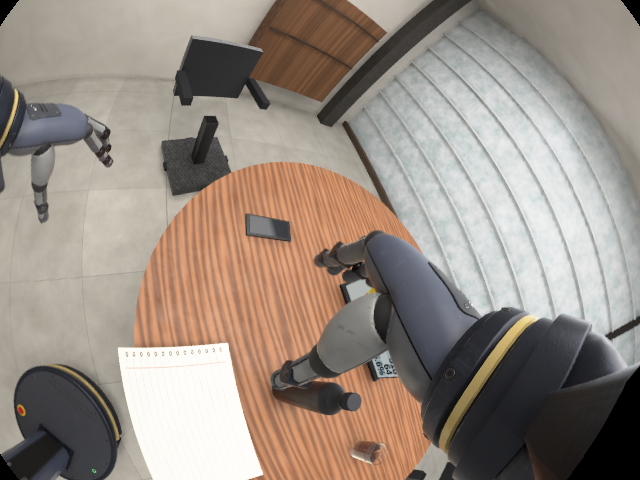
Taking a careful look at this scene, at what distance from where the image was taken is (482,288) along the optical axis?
1985 millimetres

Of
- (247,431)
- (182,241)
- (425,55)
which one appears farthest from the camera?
(425,55)

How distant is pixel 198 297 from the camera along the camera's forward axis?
19.09 inches

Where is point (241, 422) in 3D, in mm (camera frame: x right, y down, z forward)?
(-179, 415, 392)

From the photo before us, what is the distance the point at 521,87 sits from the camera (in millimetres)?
1362

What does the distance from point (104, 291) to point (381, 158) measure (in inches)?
121.94

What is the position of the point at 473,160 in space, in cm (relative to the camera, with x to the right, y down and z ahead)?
(160.8, -83.3, 196.4)

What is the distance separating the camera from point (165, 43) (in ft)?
3.924

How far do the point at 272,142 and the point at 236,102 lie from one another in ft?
2.109

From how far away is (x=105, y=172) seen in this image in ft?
3.245

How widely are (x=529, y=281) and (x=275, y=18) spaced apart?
325.9 cm

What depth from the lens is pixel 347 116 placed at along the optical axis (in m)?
3.061

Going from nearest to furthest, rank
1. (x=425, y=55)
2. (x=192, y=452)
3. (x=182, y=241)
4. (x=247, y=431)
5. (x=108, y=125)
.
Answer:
(x=192, y=452)
(x=247, y=431)
(x=182, y=241)
(x=108, y=125)
(x=425, y=55)

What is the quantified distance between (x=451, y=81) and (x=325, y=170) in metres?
2.345

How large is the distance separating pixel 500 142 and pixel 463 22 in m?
1.741

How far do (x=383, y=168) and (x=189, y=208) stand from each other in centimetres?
270.1

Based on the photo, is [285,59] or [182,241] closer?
[182,241]

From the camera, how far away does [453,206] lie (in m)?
2.158

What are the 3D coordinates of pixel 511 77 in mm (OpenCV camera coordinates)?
(2022, -1716, 1410)

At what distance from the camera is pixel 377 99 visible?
2.763 m

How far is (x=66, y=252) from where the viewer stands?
2.307 feet

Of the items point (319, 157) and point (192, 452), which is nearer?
point (192, 452)
